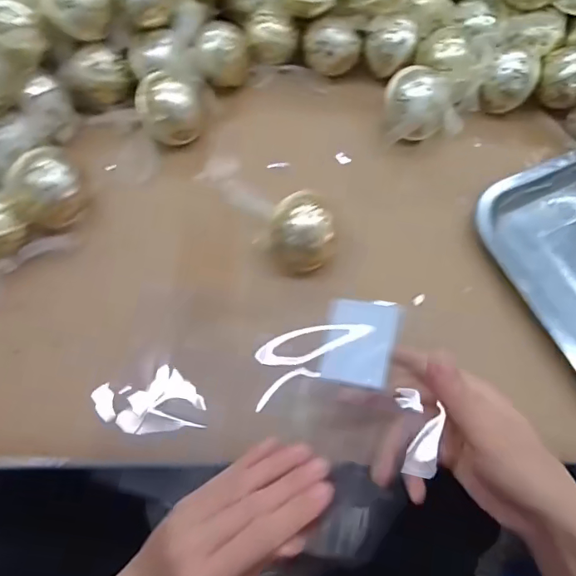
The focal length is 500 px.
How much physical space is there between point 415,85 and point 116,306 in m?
0.32

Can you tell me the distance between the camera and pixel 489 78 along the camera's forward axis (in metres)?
0.45

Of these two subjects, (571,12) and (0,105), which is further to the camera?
(571,12)

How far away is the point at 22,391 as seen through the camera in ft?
1.31

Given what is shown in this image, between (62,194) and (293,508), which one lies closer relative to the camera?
(293,508)

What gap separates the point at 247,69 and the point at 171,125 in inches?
4.07

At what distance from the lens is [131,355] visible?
0.42m

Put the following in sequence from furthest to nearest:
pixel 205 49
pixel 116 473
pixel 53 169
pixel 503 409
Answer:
pixel 205 49
pixel 53 169
pixel 116 473
pixel 503 409

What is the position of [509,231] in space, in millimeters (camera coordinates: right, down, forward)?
(187, -48, 422)

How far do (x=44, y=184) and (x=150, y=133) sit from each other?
0.11m

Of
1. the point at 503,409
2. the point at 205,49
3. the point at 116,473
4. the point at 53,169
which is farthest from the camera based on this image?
the point at 205,49

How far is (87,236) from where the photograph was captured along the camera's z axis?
1.384 ft

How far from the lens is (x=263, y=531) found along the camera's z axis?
279mm

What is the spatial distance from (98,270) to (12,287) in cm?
6.6

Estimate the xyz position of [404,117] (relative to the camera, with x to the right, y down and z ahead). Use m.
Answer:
(0.101, -0.148, 0.435)

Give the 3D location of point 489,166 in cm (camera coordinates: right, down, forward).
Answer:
(20.8, -12.6, 51.8)

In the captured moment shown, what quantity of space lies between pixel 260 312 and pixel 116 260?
13.2 centimetres

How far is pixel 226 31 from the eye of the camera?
0.45 metres

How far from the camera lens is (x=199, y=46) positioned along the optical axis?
1.474 ft

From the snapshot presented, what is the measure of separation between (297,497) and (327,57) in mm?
381

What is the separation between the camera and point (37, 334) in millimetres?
411

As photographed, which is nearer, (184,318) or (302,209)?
(302,209)

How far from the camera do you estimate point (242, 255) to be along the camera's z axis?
1.351ft
